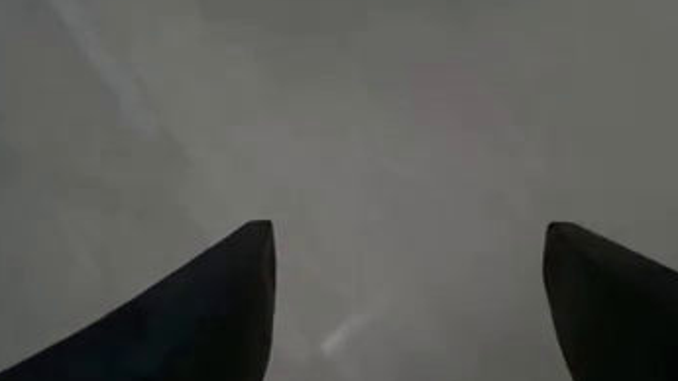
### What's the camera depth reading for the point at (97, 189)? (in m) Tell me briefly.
Depth: 0.266 meters.

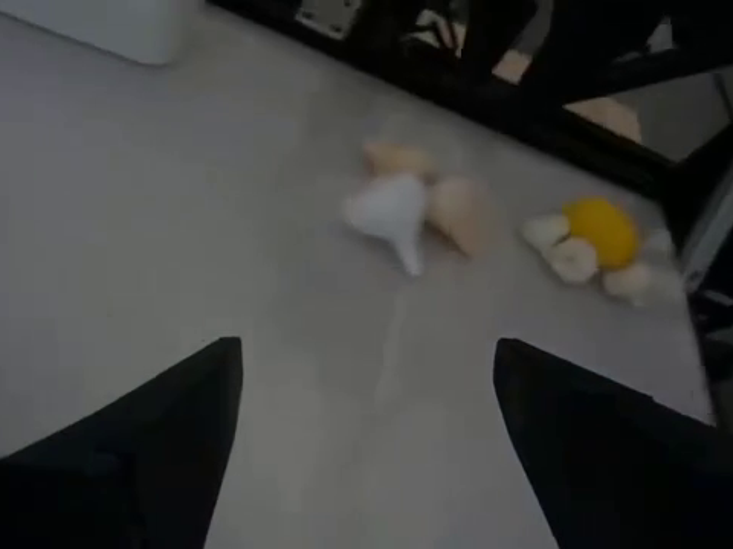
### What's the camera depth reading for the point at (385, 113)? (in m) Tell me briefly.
Depth: 0.487 meters.

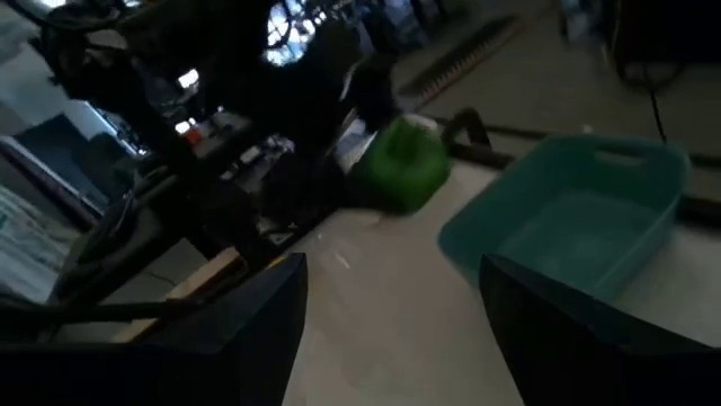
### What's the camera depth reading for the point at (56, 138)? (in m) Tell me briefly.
Depth: 3.764 meters.

